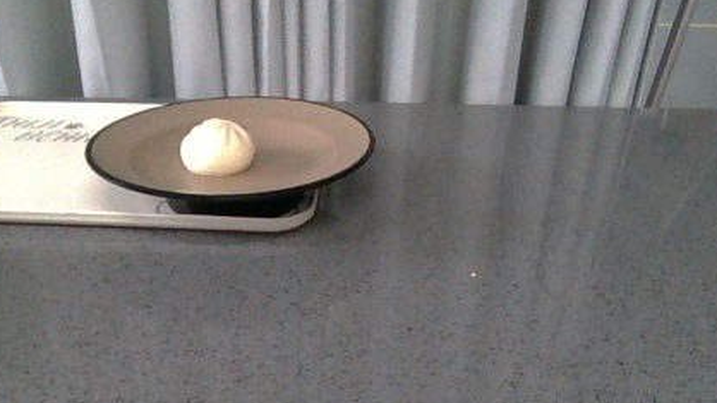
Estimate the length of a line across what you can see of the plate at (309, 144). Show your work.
Physical size ≈ 21.7 cm
Opposite edges: (86, 150), (371, 150)
Size in pixels = 371 − 86 = 285 px
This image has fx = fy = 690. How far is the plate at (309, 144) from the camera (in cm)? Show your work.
Distance = focal length × physical size / size in pixels = 690 × 21.7 / 285 = 52.5 cm
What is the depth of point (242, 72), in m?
0.791
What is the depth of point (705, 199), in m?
0.566
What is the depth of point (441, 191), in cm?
58.3
